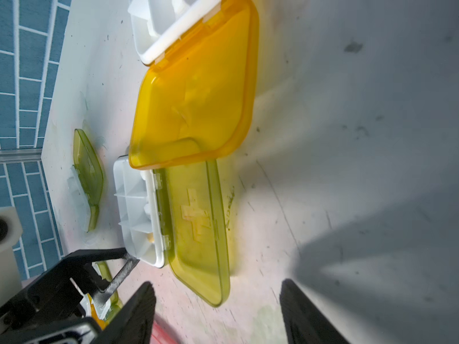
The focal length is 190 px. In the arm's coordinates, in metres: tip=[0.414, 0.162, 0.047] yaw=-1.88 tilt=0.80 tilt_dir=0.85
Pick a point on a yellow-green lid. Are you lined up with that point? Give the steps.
Yellow-green lid: pixel (199, 247)
Spot straight below the gripper: (251, 259)
Gap right in the image ~ -0.033 m
Gap up in the image ~ 0.000 m
Image right, in the arm's axes = (cos(yaw), sin(yaw)) = (cos(-1.88), sin(-1.88)) = (-0.304, -0.953)
Image up, in the arm's axes = (-sin(yaw), cos(yaw)) = (0.953, -0.304)
Move = gap right * image right + gap up * image up = -0.033 * (-0.304, -0.953) + 0.000 * (0.953, -0.304) = (0.010, 0.031) m
Goal = tip + move = (0.414, 0.162) + (0.010, 0.031) = (0.424, 0.193) m
Distance to move = sqrt(0.010**2 + 0.031**2) = 0.033 m
Lined up (within 0.02 m)? 0.033 >= 0.02, so no
